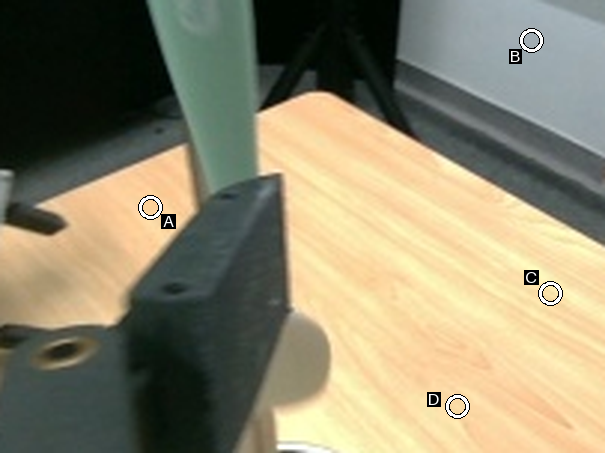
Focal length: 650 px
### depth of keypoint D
0.457 m

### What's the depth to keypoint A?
0.652 m

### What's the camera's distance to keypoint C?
0.532 m

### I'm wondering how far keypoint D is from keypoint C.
0.143 m

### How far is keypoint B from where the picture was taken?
1.578 m

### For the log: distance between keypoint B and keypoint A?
1.268 m

